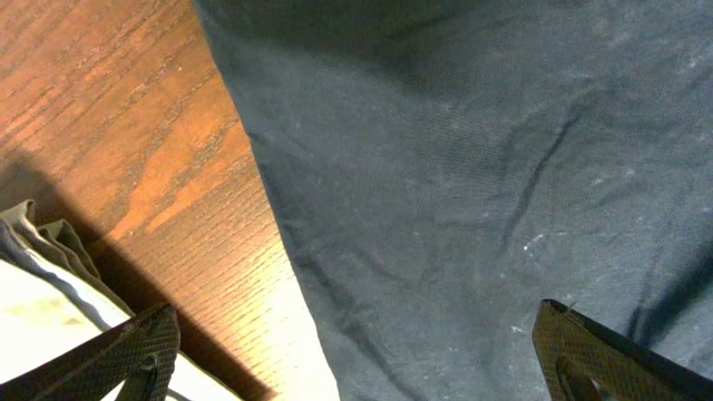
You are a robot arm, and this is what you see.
The z-distance from the camera to point (252,371) is 0.23m.
Of the two, point (312,242) and point (72,355), the farther is point (312,242).
Measured in 3D, the distance from point (312,242) to point (58,144) is 0.15m.
Point (652,255) is at a depth of 0.17m.
